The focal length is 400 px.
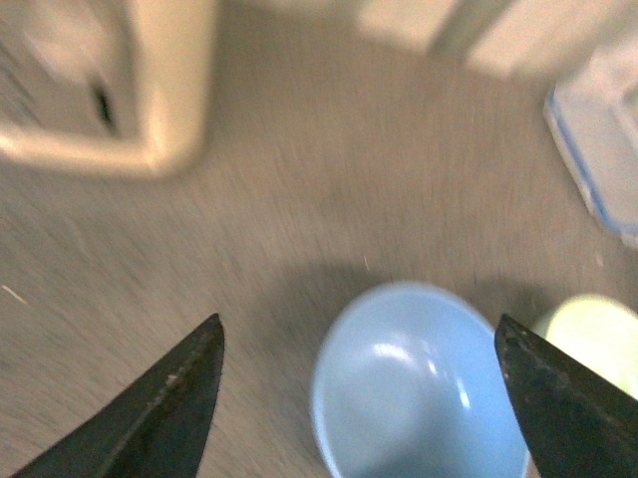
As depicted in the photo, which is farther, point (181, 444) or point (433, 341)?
point (433, 341)

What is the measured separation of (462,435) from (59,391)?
27.9cm

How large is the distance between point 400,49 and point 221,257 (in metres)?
0.332

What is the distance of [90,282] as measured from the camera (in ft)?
0.938

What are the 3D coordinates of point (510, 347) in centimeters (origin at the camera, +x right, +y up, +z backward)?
(4.5, -2.4, -9.3)

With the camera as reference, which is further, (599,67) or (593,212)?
(593,212)

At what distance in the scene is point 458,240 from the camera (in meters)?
0.423

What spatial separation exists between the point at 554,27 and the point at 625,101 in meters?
0.134

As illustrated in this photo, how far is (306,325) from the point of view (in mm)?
319

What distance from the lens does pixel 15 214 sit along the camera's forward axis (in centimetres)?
29.1

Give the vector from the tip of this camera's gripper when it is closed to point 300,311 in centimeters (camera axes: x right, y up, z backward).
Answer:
(-2.3, -3.3, -22.2)

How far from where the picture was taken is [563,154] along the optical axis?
21.71 inches

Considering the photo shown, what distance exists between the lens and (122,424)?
6.5cm

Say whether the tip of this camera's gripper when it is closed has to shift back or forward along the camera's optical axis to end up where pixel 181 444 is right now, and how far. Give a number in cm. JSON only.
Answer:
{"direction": "back", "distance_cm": 2.4}

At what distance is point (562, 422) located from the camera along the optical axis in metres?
0.076

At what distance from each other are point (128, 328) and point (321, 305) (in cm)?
14.7

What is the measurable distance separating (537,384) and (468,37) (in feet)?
1.587

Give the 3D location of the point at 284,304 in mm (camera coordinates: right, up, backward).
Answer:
(-27, -48, -323)

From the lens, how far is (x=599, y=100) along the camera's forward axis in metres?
0.493

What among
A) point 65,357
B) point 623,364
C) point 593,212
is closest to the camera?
point 65,357

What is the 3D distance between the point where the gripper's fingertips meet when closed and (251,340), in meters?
0.213

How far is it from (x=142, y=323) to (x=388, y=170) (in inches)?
11.44

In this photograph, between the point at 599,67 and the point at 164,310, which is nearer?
the point at 164,310

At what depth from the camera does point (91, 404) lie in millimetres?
247

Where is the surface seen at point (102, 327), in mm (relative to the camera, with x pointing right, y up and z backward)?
(-150, -57, -273)

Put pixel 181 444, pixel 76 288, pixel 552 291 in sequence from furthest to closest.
1. pixel 552 291
2. pixel 76 288
3. pixel 181 444

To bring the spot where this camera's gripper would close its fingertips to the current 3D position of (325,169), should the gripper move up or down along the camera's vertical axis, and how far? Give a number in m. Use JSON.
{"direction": "up", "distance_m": 0.097}
